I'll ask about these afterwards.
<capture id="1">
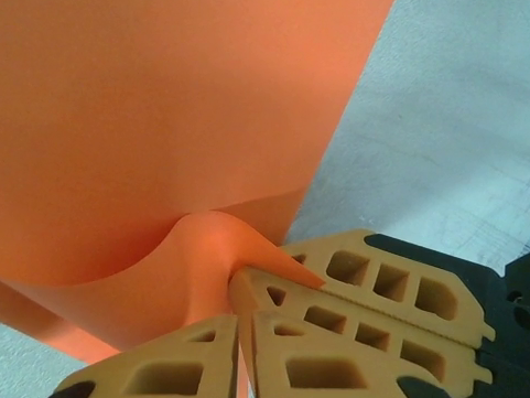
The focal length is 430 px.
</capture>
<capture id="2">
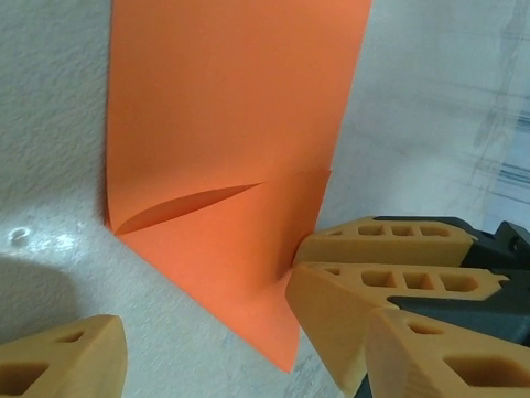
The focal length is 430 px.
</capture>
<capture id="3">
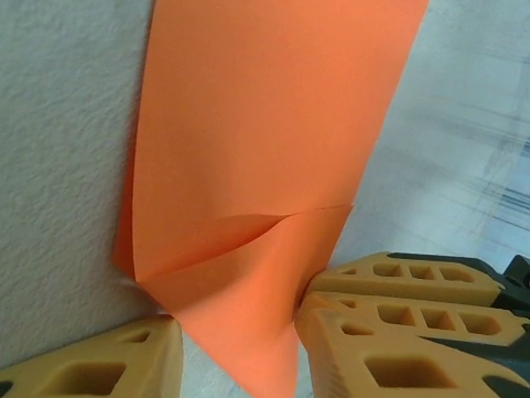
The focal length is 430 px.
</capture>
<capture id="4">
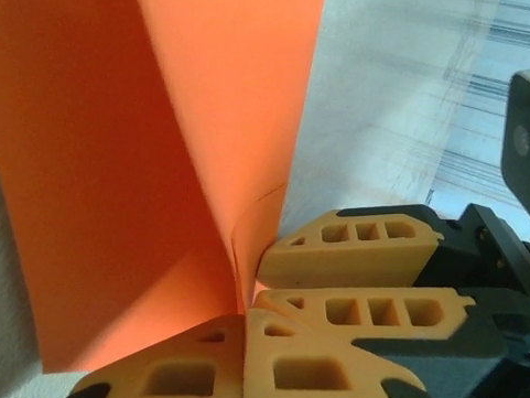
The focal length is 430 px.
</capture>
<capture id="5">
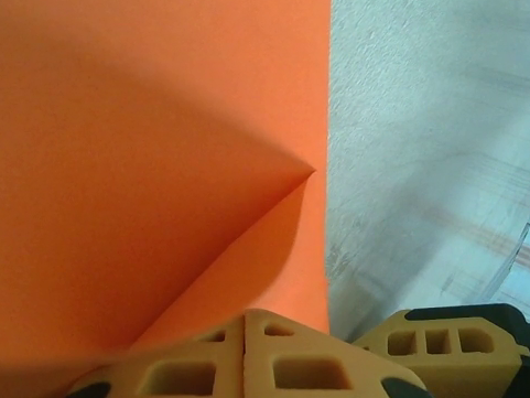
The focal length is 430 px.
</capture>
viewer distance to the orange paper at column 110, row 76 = 0.048 m
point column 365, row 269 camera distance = 0.148 m
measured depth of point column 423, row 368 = 0.150 m
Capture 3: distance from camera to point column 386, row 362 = 0.075 m
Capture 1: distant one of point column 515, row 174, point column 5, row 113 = point column 515, row 174
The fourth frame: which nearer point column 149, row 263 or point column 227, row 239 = point column 149, row 263
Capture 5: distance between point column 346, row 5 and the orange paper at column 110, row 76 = 0.048 m
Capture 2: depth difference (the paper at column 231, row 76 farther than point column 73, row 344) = 0.032 m
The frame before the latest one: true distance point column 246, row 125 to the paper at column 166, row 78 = 0.037 m
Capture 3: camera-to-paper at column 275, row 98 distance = 0.095 m
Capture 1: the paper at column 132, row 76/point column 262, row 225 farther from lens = point column 262, row 225
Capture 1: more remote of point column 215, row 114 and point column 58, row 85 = point column 215, row 114
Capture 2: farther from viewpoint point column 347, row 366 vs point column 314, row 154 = point column 314, row 154
